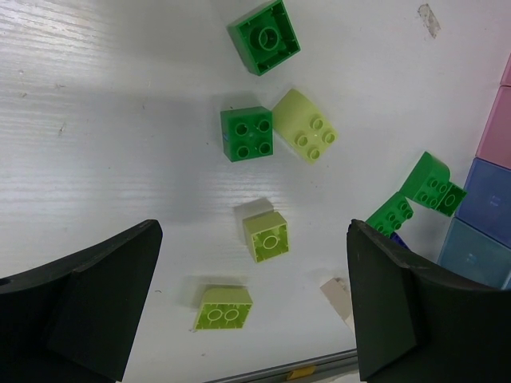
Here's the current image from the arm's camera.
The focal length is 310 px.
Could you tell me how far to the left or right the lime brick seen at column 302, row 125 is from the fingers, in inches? 1.5 in right
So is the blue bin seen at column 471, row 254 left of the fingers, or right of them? Right
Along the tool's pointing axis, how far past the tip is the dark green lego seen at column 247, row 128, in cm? About 8.1 cm
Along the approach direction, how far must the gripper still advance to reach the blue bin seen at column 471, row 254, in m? About 0.094 m
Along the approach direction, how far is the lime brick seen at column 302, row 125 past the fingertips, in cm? About 9.8 cm
